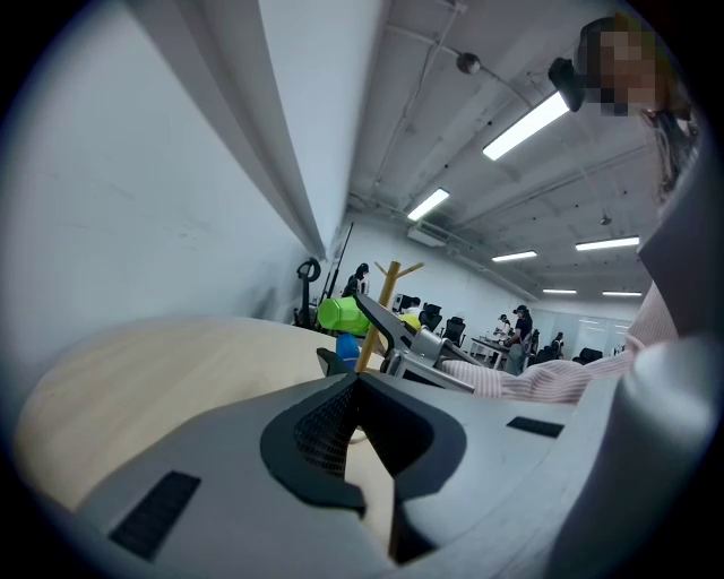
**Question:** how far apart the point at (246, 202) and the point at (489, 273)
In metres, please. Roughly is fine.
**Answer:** 6.5 meters

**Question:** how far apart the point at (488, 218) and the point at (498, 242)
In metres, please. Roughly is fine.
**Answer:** 1.2 meters

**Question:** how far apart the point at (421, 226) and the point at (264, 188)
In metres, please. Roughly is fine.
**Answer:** 4.0 meters

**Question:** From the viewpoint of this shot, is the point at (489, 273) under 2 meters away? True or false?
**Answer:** false

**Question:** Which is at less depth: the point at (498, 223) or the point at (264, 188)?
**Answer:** the point at (264, 188)

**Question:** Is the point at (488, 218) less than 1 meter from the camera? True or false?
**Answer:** false

